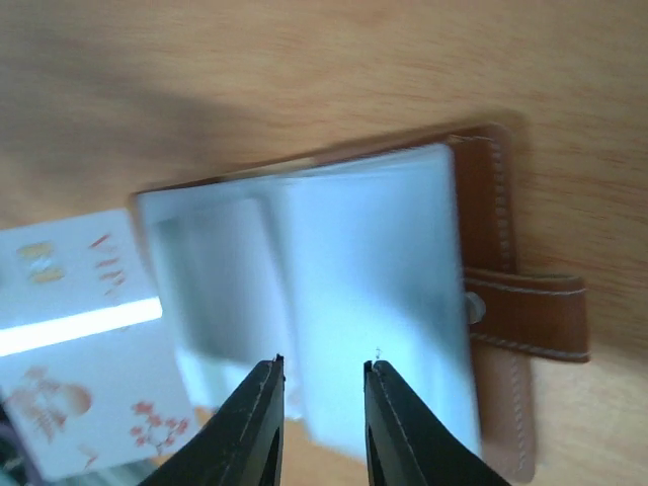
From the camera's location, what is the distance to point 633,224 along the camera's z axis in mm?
94

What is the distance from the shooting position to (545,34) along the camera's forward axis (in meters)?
0.095

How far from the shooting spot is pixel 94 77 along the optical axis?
186mm

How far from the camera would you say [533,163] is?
10.2 cm

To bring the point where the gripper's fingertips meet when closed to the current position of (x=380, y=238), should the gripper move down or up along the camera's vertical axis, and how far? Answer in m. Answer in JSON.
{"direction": "up", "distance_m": 0.034}

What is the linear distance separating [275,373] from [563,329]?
2.87 inches

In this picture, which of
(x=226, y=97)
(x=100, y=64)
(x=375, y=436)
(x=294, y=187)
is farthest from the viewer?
(x=100, y=64)

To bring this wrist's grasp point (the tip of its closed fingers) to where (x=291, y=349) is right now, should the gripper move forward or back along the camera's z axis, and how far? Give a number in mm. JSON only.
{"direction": "forward", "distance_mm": 49}

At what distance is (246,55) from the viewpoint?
0.460 feet

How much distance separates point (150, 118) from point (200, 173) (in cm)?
3.7

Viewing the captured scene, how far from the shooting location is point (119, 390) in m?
0.126

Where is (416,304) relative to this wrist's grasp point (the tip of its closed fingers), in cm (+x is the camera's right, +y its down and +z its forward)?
(2.6, -1.6, 1.4)

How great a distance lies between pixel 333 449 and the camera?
0.159m

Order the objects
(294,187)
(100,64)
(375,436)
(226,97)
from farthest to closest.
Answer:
(100,64) → (226,97) → (294,187) → (375,436)

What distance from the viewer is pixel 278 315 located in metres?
0.144

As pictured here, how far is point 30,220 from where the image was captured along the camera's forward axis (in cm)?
24.6

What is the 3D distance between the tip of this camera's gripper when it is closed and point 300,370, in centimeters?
4.7

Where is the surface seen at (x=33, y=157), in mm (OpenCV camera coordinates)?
(-167, -48, 229)

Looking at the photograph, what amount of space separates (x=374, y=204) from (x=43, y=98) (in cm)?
20.3

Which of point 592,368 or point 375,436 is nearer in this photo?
point 375,436

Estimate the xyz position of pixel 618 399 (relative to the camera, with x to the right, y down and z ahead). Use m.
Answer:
(0.078, 0.042, 0.104)

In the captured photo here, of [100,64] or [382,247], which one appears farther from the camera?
[100,64]

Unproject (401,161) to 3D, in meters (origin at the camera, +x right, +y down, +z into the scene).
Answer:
(0.021, -0.020, 0.104)

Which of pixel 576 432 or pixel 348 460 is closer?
pixel 576 432

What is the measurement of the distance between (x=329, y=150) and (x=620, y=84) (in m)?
0.078

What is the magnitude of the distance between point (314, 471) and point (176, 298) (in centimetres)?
9.3

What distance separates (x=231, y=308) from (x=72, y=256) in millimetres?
59
